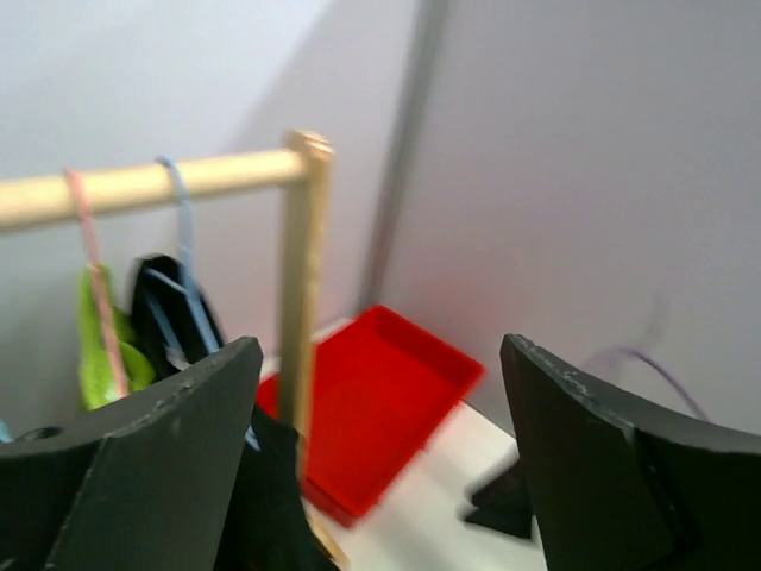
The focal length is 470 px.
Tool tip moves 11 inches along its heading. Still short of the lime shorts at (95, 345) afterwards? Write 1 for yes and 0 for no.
0
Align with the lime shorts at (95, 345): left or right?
left
